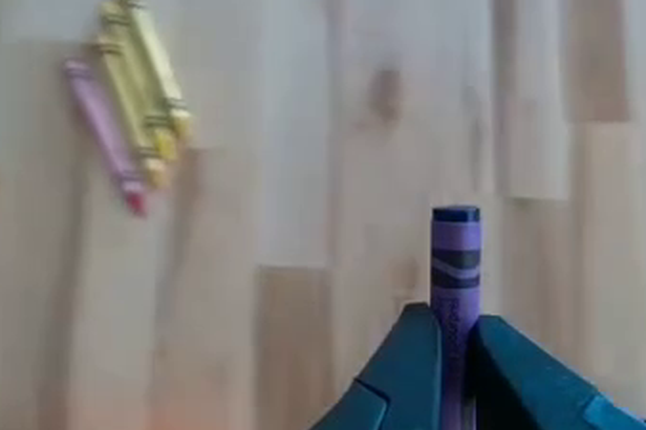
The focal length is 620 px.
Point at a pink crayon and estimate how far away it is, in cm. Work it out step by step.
Position in the image: (90, 98)
Edge pixels: (72, 60), (144, 205)
Size in pixels = √((144 − 72)² + (205 − 60)²) = 162 px
Actual size ≈ 8.8 cm
Distance = focal length × actual size ÷ size in pixels = 620 × 8.8 ÷ 162 = 33.7 cm
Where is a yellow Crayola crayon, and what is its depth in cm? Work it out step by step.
Position in the image: (155, 119)
Edge pixels: (105, 2), (172, 161)
Size in pixels = √((172 − 105)² + (161 − 2)²) = 173 px
Actual size ≈ 9.7 cm
Distance = focal length × actual size ÷ size in pixels = 620 × 9.7 ÷ 173 = 34.8 cm
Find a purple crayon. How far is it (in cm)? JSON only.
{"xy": [457, 220], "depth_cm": 9.8}
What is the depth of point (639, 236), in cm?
36.8
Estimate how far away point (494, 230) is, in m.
0.355
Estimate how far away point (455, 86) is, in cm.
36.4
